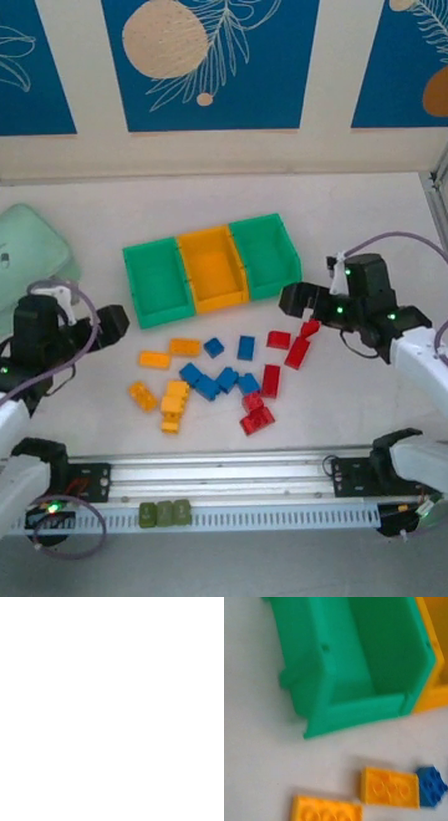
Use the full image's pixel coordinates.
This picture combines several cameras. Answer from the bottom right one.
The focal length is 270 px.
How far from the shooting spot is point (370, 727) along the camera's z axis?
0.293 metres

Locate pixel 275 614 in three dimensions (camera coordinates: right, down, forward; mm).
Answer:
(-58, -91, 256)

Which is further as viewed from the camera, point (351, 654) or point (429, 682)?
point (351, 654)

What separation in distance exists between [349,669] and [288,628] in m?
0.084

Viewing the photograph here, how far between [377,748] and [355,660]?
0.097 meters

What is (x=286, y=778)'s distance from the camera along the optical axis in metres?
0.231

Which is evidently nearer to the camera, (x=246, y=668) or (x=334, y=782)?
(x=246, y=668)

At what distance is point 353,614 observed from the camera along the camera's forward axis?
319mm

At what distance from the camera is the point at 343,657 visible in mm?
293

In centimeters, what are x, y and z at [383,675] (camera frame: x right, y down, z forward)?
(5.1, -3.7, 30.0)

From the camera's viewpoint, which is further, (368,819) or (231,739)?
(368,819)

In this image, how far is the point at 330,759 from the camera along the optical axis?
10.14 inches

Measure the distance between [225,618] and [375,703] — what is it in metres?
0.155

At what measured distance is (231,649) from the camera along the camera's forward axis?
228 millimetres

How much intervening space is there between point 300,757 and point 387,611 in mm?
173

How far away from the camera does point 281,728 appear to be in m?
0.238

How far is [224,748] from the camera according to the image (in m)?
0.208
